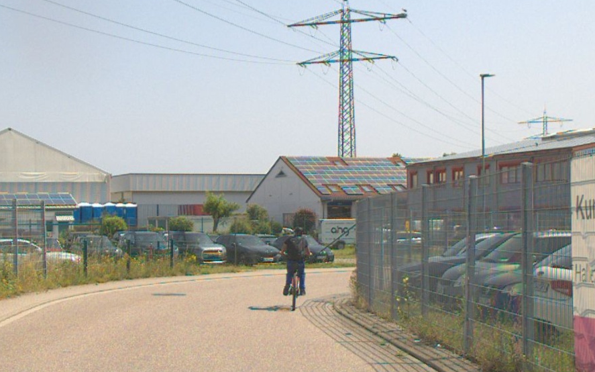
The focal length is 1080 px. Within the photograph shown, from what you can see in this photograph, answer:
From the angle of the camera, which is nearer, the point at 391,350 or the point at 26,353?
the point at 26,353

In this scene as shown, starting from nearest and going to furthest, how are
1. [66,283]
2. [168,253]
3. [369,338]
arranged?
[369,338] < [66,283] < [168,253]

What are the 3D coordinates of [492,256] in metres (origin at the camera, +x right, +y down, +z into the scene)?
(2.17, 0.76, 12.22)

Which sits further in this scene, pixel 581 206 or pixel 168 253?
pixel 168 253

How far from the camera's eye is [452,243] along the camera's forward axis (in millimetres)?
14146

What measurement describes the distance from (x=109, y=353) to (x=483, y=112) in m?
35.7

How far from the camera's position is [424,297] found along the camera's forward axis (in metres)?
15.7

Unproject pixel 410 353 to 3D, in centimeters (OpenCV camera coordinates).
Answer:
(141, 200, 1362)

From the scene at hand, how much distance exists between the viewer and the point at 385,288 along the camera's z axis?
63.0ft

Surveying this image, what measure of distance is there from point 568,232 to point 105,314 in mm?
11203

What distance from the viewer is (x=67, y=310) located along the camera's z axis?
19.7m

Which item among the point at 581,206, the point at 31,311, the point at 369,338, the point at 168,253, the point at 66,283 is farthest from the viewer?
the point at 168,253

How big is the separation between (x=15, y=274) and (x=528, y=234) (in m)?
16.7

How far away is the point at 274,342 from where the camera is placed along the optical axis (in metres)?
14.7

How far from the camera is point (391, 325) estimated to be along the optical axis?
17.3 metres

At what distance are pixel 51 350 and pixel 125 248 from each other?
60.0 feet

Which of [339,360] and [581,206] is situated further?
[339,360]

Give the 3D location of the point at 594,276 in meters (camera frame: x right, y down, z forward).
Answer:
(2.41, 0.71, 8.92)

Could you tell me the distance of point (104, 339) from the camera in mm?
14696

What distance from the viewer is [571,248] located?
9.54 metres

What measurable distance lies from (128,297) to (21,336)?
30.5 feet

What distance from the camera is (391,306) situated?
60.3 feet

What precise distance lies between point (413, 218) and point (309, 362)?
4741 mm
